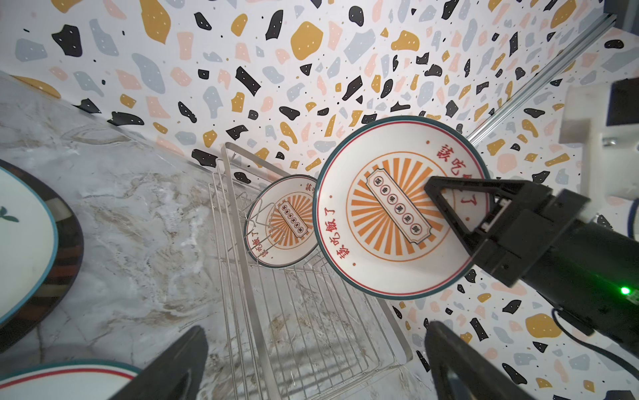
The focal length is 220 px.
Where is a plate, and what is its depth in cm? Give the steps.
Pixel: (389, 243)
Edge pixels: (379, 296), (414, 116)
Span in the image = sqrt((414 - 379)**2 + (296 - 116)**2) = 183 px
Real span ~ 17.8 cm
Depth = focal length * real span / span in the image = 220 * 17.8 / 183 = 21.4 cm
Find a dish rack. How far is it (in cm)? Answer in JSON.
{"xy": [314, 342], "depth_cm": 39.7}
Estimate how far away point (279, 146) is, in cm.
56.3
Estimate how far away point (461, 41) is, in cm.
54.4
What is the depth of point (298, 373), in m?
0.337
